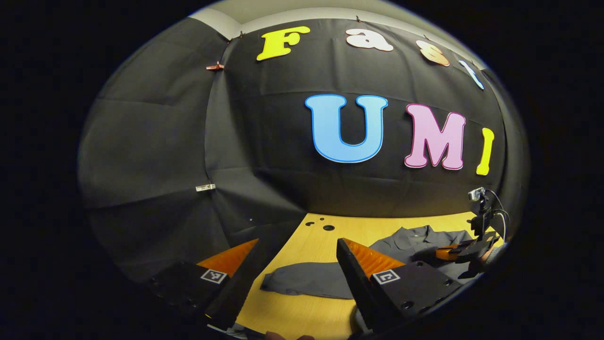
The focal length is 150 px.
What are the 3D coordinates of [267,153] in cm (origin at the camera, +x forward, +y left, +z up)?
(66.9, 15.5, 10.9)

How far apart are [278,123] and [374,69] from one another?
0.519 m

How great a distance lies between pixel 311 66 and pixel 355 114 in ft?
1.042

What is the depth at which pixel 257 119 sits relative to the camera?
0.621 meters

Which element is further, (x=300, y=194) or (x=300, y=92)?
(x=300, y=194)

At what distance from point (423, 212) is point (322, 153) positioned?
65.7 centimetres

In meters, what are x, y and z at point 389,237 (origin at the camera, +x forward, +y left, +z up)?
(0.505, -0.368, -0.302)

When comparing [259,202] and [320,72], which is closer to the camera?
[320,72]

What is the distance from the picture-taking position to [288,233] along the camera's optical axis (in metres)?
0.743

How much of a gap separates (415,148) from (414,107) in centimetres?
20.1

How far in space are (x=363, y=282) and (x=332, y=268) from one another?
407 mm

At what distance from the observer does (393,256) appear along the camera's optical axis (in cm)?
39.2

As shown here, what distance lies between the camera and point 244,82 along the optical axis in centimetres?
57.6

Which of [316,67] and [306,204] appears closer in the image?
[316,67]

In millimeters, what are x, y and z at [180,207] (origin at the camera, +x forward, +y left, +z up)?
(445, 487, -151)

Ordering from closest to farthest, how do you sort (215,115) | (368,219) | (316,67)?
(316,67)
(215,115)
(368,219)

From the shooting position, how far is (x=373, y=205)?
2.181 feet

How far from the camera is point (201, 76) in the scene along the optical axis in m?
0.478

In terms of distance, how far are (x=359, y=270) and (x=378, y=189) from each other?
0.616m

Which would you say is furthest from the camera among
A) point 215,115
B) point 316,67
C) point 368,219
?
point 368,219

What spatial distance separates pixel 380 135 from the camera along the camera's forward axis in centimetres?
53.1

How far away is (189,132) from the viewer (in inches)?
19.53

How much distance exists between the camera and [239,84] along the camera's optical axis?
58.2cm
